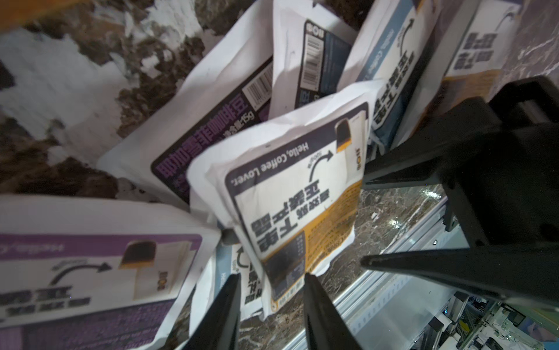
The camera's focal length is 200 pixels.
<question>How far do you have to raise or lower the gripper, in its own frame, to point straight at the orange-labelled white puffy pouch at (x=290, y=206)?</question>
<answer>36 millimetres up</answer>
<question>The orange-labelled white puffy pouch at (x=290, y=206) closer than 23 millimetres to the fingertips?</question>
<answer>no</answer>
